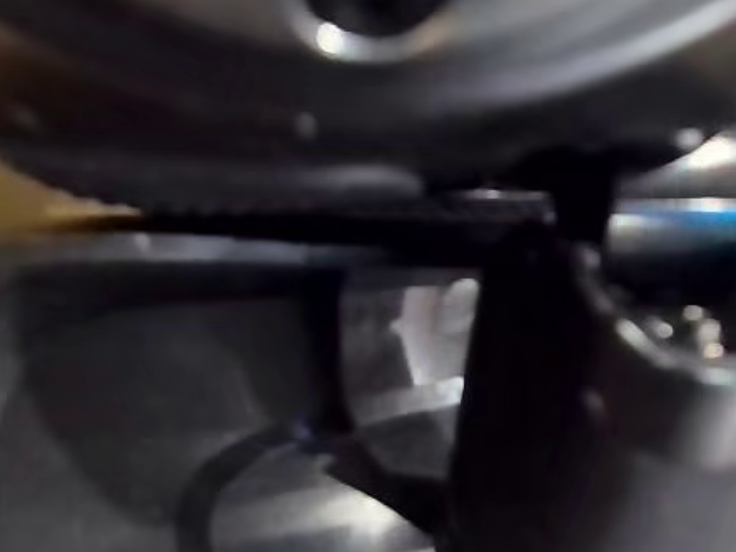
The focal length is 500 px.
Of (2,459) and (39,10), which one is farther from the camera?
(2,459)

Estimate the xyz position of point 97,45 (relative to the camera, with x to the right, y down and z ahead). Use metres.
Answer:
(-0.024, -0.021, 0.047)

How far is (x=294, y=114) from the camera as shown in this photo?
49mm

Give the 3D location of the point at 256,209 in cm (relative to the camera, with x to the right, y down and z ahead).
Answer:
(-1.4, -0.8, 6.3)

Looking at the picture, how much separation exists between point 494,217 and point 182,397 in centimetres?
7.4

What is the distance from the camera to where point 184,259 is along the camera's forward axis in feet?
0.258

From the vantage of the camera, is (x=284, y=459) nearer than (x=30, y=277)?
No

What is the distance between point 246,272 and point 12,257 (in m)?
0.035

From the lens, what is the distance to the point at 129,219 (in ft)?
0.237

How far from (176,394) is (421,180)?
0.238ft

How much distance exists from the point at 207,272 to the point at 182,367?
0.026 m

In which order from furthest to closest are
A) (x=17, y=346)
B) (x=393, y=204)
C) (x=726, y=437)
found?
1. (x=17, y=346)
2. (x=393, y=204)
3. (x=726, y=437)

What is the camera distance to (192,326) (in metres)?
0.099

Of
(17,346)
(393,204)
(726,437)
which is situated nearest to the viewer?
(726,437)

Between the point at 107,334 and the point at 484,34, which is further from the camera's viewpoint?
the point at 107,334

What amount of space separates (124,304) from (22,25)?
54mm

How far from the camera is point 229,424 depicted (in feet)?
0.343

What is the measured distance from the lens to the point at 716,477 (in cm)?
4.0

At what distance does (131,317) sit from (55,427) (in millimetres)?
28

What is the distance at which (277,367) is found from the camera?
10.5 cm

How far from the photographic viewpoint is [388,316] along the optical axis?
0.345ft

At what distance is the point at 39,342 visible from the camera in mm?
90

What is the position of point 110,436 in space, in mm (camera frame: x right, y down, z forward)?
(-54, 34, 99)
